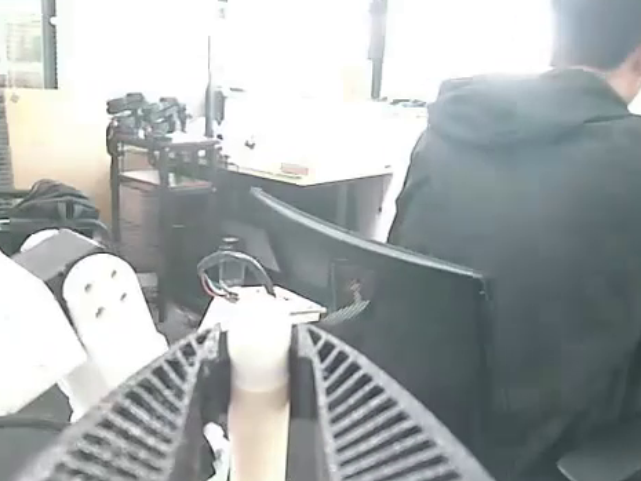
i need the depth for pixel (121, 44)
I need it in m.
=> Depth: 3.0 m.
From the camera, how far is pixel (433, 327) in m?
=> I'd estimate 0.8 m.
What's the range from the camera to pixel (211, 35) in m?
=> Pixel (211, 35) sits about 3.2 m away.
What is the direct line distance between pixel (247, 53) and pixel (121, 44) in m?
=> 0.7 m or so.
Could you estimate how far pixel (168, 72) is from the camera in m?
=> 3.2 m from the camera.
